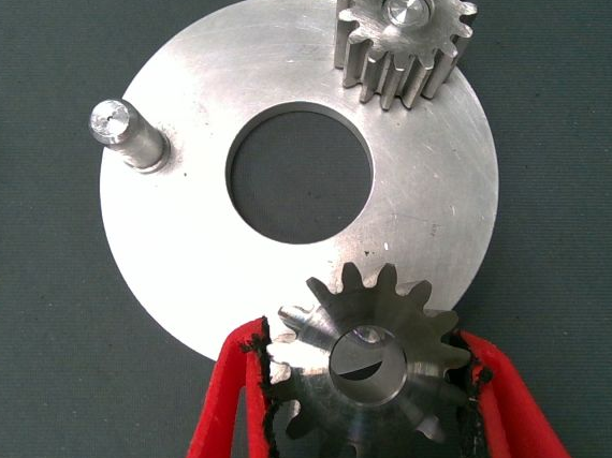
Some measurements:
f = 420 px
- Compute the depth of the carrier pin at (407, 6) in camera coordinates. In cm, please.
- Around 11.8 centimeters
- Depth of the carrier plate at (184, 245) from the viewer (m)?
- Around 0.135 meters
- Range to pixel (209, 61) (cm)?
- Around 14.3 centimeters
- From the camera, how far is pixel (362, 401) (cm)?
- Around 7.8 centimeters
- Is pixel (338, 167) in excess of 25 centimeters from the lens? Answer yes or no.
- No
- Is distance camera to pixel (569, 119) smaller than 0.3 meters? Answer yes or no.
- Yes
